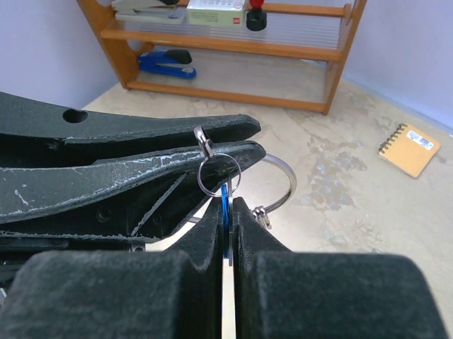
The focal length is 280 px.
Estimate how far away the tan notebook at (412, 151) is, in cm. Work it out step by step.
Physical span: about 8.3 cm
Endpoints: (390, 137), (428, 161)
Span in the image = sqrt((428 - 390)^2 + (161 - 137)^2) = 45 px
Distance from the camera = focal length * physical span / span in the image = 280 * 8.3 / 45 = 51.6 cm
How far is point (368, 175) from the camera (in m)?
0.539
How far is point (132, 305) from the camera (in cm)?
3.1
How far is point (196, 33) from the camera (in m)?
0.552
